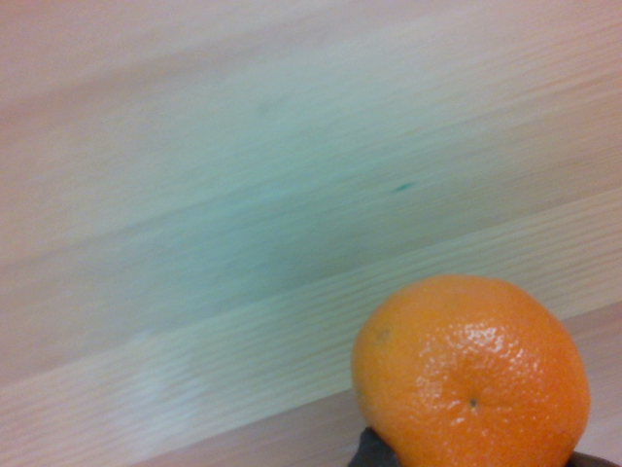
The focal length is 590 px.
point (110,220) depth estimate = 194 millimeters
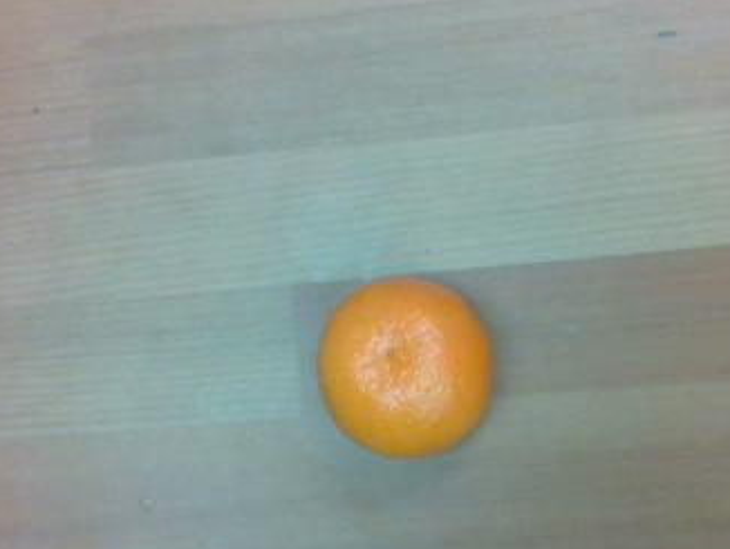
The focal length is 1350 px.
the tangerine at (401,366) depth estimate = 373 millimeters
